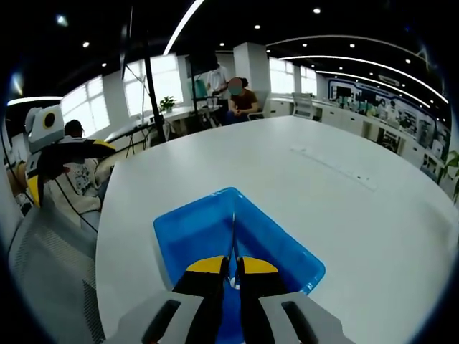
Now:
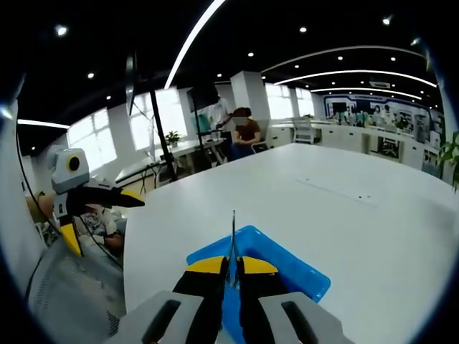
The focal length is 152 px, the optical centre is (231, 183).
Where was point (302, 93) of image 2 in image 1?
[306, 72]
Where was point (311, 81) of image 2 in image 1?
[318, 61]
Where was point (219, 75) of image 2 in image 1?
[222, 44]
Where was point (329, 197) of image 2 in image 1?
[326, 171]
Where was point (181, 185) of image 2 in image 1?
[169, 147]
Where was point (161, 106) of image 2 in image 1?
[158, 72]
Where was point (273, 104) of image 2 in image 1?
[275, 79]
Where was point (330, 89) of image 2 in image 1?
[336, 73]
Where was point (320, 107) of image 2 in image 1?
[324, 89]
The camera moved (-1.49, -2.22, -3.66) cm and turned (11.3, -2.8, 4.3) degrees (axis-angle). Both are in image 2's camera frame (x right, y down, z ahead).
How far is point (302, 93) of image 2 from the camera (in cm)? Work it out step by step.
In image 1: (306, 72)
Lens distortion: too large to triangulate
Depth by eye ≈ 532.6 cm
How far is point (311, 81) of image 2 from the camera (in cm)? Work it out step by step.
In image 1: (318, 61)
Lens distortion: too large to triangulate
Depth by eye ≈ 421.6 cm
